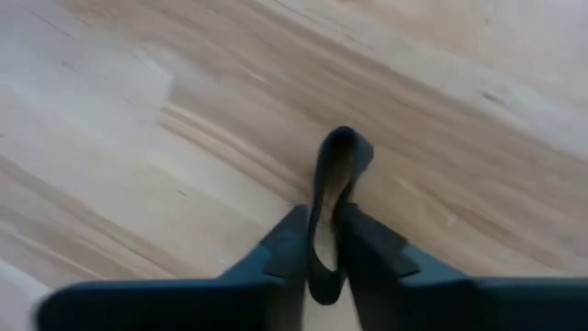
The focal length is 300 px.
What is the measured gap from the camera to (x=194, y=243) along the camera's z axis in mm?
132

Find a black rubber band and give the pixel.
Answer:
[335,175]

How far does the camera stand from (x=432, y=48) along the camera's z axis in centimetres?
10.1

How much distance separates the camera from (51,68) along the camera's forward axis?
13.0 cm

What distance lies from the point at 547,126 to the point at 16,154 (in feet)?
0.73

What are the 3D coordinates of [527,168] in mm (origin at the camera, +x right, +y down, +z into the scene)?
(79, 1, 102)

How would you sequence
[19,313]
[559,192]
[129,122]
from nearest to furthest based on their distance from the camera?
[559,192] → [129,122] → [19,313]

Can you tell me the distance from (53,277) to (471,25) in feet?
0.71

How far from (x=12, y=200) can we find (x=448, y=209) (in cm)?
20.1

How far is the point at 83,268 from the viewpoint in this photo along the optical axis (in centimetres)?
14.6

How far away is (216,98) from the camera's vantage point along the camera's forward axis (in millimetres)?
119

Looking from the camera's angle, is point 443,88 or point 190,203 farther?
point 190,203

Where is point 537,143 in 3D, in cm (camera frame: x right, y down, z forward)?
(8.1, -0.8, 10.0)

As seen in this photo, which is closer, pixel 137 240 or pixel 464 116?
pixel 464 116

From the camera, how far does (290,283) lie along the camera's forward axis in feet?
0.18

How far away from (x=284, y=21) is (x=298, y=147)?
0.05 metres

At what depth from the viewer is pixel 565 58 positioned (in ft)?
0.31

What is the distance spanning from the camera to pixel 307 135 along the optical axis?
0.11 metres
